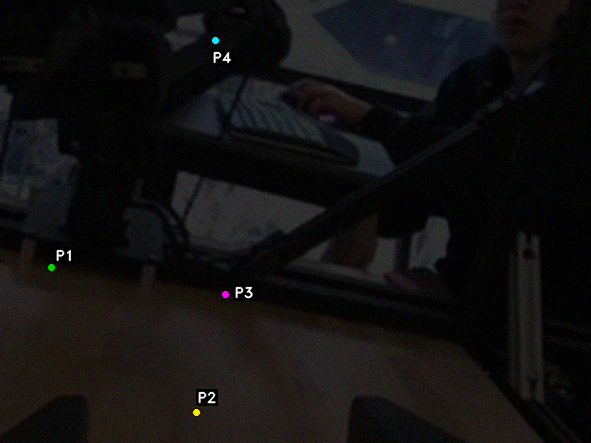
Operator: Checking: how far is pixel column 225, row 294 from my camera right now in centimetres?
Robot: About 76.9 cm.
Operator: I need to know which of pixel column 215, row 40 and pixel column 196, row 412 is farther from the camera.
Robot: Pixel column 215, row 40.
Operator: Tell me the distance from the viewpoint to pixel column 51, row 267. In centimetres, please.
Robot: About 71.1 cm.
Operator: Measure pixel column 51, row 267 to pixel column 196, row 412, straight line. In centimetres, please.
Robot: About 24.5 cm.
